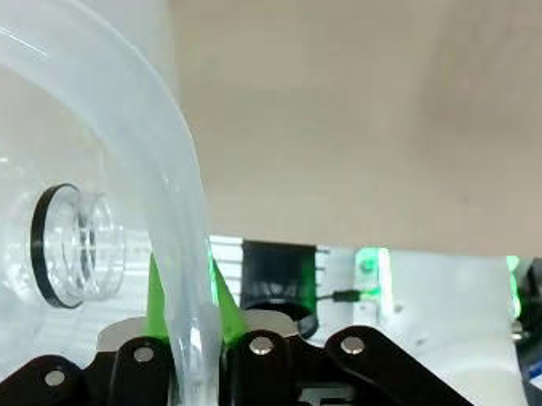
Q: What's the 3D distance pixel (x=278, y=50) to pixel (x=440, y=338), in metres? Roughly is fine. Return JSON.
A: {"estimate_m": 0.32}
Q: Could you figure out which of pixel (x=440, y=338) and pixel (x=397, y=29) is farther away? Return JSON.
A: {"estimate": "pixel (x=440, y=338)"}
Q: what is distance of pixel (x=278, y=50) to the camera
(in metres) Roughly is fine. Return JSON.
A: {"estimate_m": 0.29}
